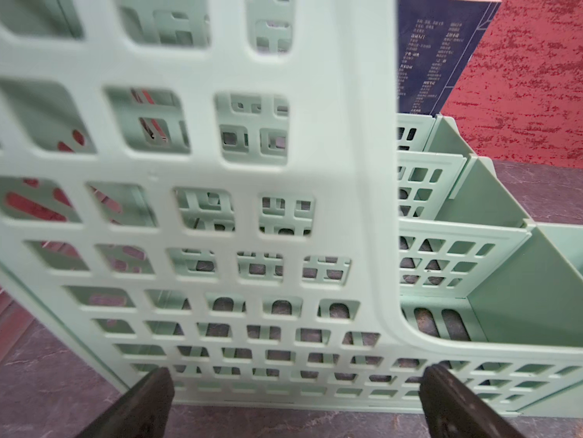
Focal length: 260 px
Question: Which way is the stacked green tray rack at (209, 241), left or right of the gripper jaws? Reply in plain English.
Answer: For the stacked green tray rack at (209, 241), it's left.

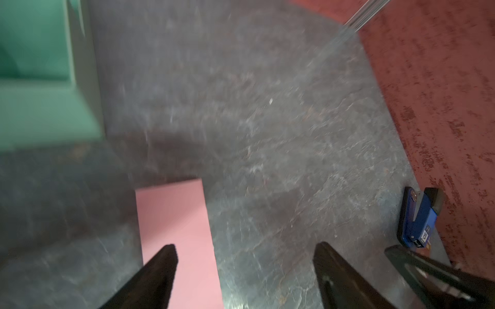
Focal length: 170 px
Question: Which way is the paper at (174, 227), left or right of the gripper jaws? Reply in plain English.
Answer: For the paper at (174, 227), it's left.

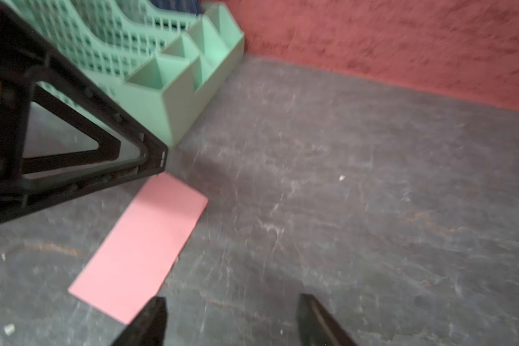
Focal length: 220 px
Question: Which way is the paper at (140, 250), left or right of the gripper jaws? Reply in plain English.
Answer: For the paper at (140, 250), it's left.

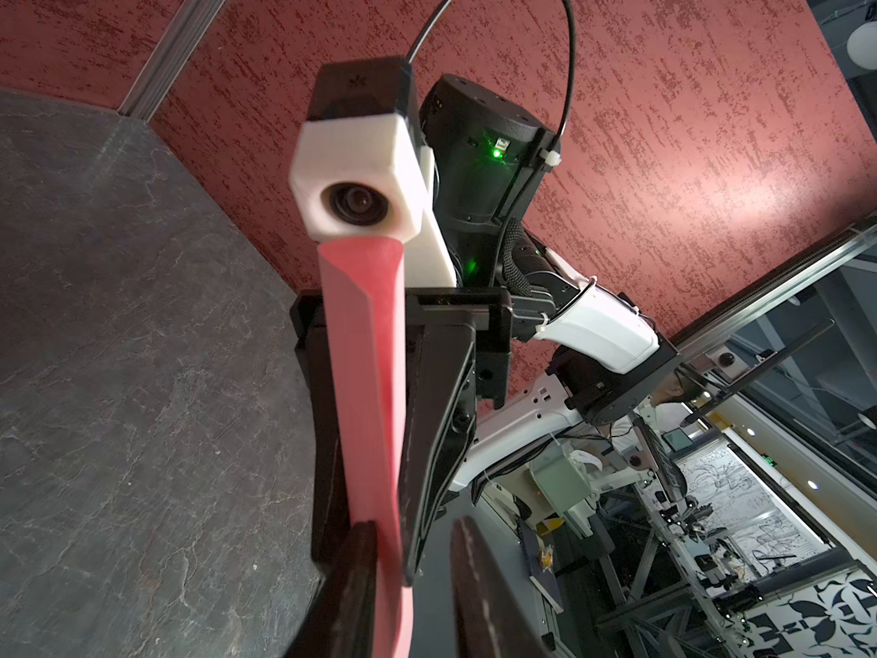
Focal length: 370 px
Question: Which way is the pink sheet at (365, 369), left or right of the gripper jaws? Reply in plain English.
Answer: For the pink sheet at (365, 369), it's left.

